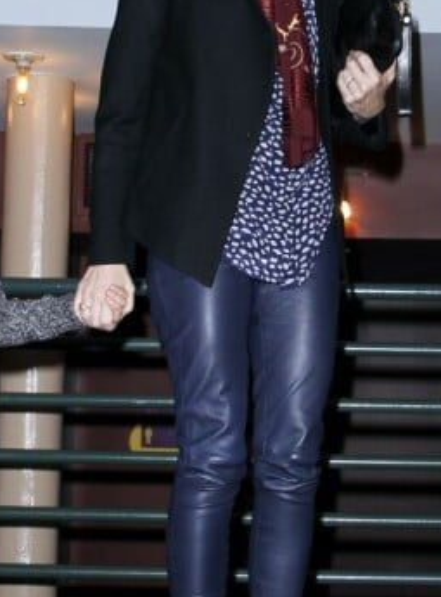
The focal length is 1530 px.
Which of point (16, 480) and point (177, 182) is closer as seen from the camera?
point (177, 182)

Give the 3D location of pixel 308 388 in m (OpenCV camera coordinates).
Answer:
(0.13, 0.13, 2.26)

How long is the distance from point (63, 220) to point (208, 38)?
409 centimetres

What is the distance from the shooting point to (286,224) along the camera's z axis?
7.46 feet

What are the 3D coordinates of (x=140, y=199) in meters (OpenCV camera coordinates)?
(-0.12, -0.15, 2.33)

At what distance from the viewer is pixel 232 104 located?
228cm

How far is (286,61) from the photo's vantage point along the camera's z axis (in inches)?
91.3

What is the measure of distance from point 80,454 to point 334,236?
1312mm

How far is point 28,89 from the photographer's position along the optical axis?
567cm

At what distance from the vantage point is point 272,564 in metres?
2.28

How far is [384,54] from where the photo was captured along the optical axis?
2341 millimetres

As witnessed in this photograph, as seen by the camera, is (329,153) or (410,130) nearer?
(329,153)

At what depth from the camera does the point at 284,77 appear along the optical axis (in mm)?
2312

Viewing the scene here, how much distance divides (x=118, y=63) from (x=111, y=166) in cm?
16

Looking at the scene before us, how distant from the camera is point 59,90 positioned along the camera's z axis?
5807 mm

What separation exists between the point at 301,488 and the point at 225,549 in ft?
0.46

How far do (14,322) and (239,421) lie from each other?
46 centimetres

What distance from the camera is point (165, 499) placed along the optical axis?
8909 mm

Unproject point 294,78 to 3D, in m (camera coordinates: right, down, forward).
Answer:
(0.11, -0.33, 2.32)

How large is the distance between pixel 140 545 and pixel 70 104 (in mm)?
3879

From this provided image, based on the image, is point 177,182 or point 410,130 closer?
point 177,182
